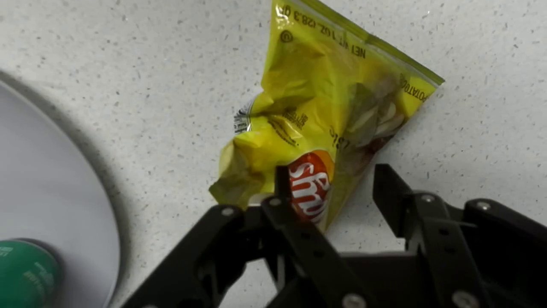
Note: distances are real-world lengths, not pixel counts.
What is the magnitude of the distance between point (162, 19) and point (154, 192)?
0.384 feet

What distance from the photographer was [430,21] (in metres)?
0.206

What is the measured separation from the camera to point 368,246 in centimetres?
26.5

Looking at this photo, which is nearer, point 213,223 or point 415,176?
point 213,223

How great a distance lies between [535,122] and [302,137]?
195 millimetres

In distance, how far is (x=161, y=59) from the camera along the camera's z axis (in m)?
0.198

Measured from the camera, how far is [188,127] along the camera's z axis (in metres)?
0.215

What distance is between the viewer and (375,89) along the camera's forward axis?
0.176 m

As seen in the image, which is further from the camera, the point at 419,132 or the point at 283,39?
the point at 419,132

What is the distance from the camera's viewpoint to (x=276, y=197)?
5.03 inches

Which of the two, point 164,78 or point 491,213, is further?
point 164,78

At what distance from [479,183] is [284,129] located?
0.181 meters

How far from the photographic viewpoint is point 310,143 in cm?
17.5

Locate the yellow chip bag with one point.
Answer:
(316, 98)

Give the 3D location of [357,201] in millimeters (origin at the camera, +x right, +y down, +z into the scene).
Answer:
(65, 37, 247)

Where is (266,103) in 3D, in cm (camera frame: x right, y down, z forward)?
(-0.5, -2.9, 17.7)

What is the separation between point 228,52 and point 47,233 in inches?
7.30

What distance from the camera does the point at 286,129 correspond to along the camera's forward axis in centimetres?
17.9
